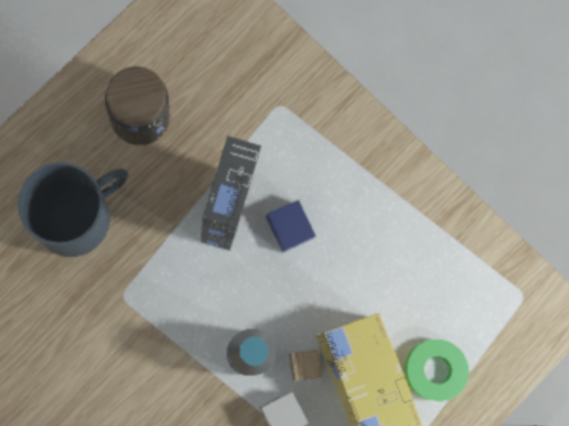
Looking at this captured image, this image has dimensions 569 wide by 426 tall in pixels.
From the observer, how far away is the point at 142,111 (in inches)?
43.36

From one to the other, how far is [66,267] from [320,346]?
0.308 m

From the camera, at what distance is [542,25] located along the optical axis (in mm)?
2112

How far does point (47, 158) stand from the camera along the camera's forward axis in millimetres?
1183

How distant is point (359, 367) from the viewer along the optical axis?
3.638 feet

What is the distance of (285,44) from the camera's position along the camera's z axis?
48.51 inches

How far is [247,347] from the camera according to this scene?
106.4 centimetres

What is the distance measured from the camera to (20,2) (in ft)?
6.621

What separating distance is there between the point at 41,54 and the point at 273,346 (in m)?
1.125

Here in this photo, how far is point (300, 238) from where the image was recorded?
116.8 cm

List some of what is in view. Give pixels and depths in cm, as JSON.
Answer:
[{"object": "bottle", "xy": [251, 352], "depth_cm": 106.4}]

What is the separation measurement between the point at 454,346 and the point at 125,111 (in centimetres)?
45.7

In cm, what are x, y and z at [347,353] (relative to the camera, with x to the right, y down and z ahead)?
(6.8, 15.3, 111.0)

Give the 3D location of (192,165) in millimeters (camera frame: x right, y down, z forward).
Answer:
(-109, -57, 1198)
